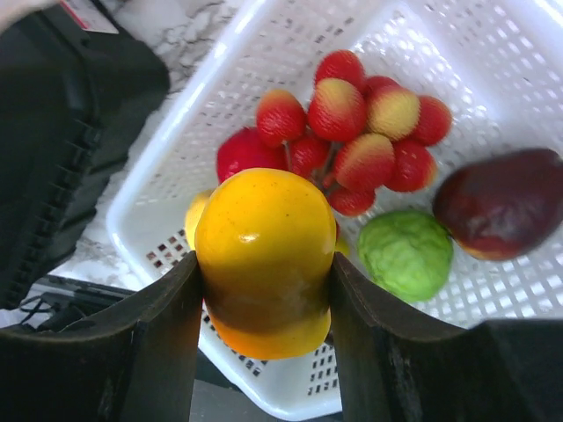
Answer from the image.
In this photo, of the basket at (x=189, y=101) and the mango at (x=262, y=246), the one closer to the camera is the mango.
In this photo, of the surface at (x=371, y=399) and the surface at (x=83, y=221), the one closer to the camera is the surface at (x=371, y=399).
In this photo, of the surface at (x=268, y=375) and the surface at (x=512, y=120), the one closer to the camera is the surface at (x=512, y=120).
